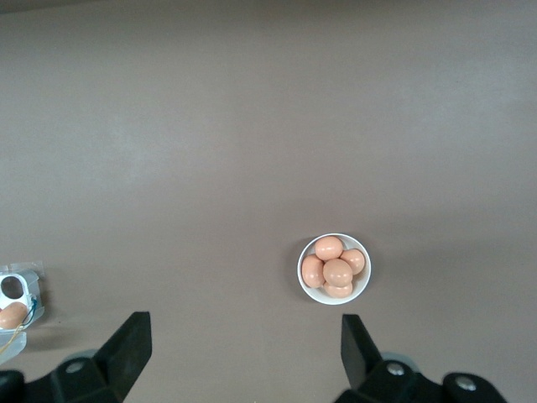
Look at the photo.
How far are the fingers' ends from the white bowl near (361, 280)? No need to be exact.
Answer: 41 centimetres
teleop check: sideways distance from claw to the orange-brown egg near (312, 264)? No need to be exact.
Answer: right: 8 centimetres
How far forward of the tool tip is the orange-brown egg near (312, 264), along the tool axis? No need to be exact.
Answer: 35 centimetres
